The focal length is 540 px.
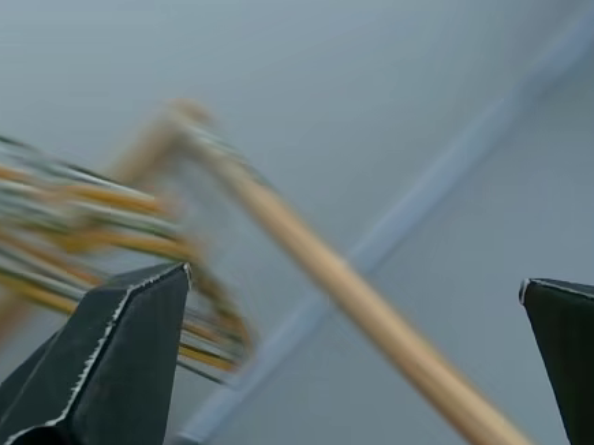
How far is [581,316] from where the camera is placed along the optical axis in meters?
0.082

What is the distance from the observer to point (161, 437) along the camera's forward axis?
8.4 centimetres

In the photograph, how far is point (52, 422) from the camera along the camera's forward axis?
0.186 feet

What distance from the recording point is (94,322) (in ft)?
0.235

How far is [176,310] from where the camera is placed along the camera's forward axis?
0.098m

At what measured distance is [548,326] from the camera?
0.094m

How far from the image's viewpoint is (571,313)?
85 mm

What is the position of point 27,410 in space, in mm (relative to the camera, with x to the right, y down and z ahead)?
(-29, 20, 58)

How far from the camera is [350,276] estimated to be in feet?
1.005

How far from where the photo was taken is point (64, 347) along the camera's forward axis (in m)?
0.067
